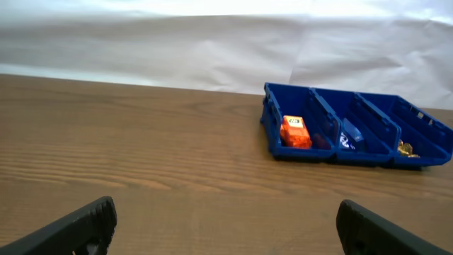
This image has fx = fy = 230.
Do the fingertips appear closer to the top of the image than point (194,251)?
yes
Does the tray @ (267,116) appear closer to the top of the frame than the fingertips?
yes
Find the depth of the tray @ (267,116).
approximately 0.454 meters
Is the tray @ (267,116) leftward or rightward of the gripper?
right
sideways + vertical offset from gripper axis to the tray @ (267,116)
0.069 meters to the right, 0.109 meters down
